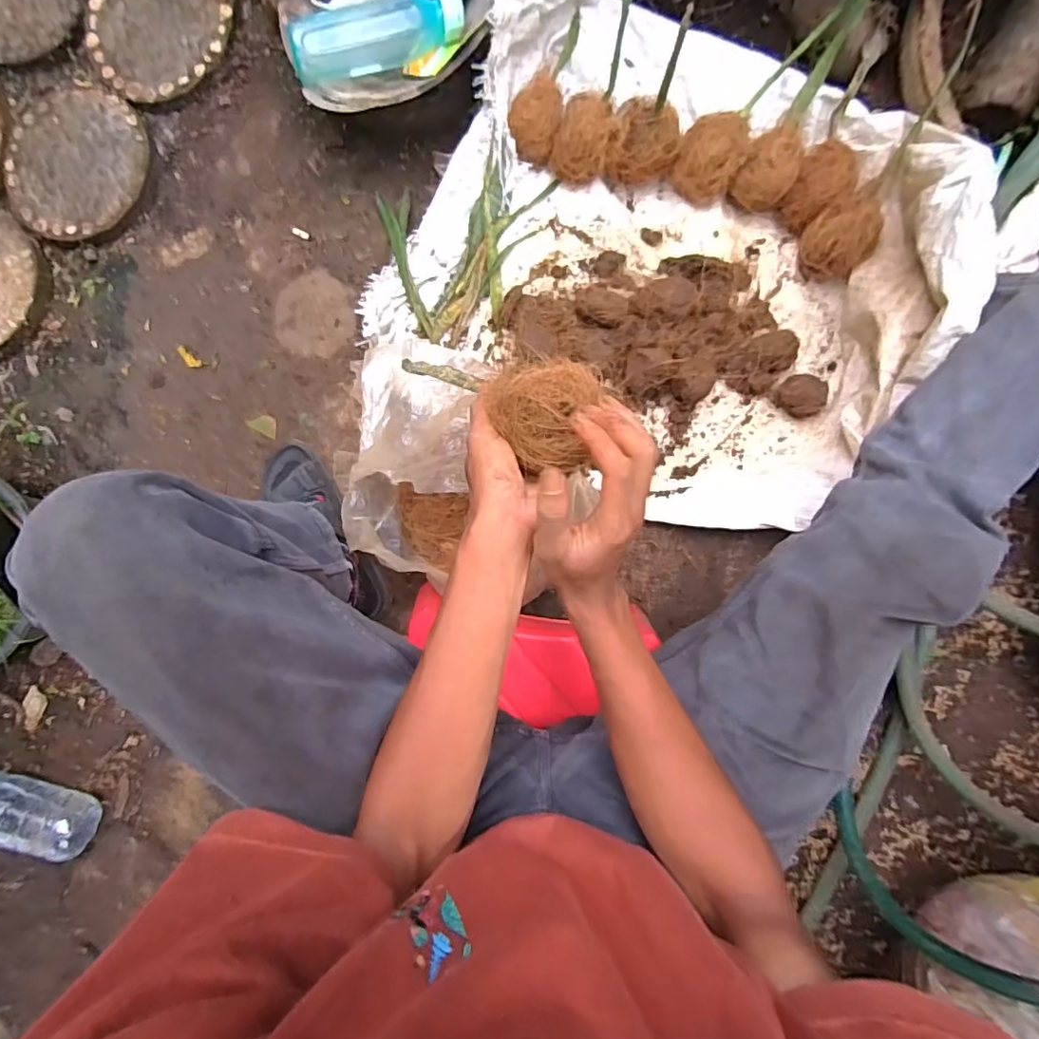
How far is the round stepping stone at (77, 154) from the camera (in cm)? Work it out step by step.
Opposite edges: (77, 84), (77, 243)
True size ≈ 25.6 cm
Size in pixels = 243 - 84 = 159 px
Focal length ≈ 540 px
Depth = focal length × true size / size in pixels = 540 × 25.6 / 159 = 86.9 cm
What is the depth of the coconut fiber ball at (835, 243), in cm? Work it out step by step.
Opposite edges: (879, 200), (804, 275)
True size ≈ 13.7 cm
Size in pixels = √((879 - 804)² + (275 - 200)²) = 106 px
Depth = focal length × true size / size in pixels = 540 × 13.7 / 106 = 69.8 cm
